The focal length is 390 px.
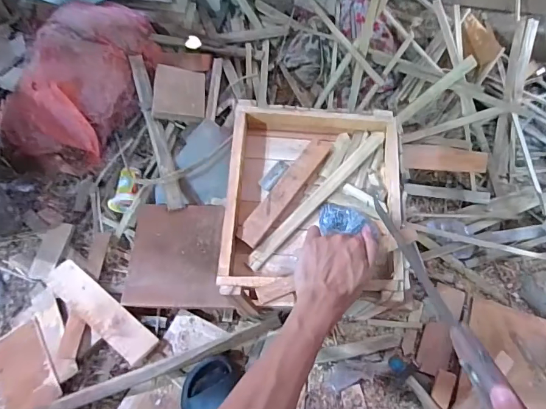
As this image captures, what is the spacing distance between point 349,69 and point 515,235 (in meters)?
0.56

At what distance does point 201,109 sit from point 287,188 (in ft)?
1.44

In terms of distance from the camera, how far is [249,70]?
0.94 metres

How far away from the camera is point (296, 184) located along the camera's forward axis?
54.2 centimetres

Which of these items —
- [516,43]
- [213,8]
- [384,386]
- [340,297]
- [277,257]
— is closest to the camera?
[340,297]

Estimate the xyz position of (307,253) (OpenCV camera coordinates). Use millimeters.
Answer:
(43, 58, 453)

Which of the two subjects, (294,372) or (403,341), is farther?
(403,341)

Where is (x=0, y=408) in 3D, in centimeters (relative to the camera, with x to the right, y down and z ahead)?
(-50.1, 38.5, 80.1)

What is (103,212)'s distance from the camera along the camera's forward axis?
89.7cm

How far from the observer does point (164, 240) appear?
31.23 inches

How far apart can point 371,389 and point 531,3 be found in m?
0.93

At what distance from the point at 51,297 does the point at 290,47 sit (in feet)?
2.45

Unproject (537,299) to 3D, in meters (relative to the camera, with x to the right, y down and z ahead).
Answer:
(0.515, 0.185, 0.682)

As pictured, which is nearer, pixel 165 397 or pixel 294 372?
pixel 294 372

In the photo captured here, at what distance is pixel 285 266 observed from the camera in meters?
0.52

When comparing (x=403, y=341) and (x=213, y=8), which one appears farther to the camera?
(x=213, y=8)

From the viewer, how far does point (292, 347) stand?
356 mm

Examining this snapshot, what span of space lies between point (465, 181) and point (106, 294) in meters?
0.78

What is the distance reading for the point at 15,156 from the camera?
96.0cm

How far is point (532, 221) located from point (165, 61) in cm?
90.2

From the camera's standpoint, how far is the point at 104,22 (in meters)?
0.92

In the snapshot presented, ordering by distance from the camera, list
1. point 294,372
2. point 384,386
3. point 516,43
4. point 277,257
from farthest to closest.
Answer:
point 516,43, point 384,386, point 277,257, point 294,372

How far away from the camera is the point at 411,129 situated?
0.87 m
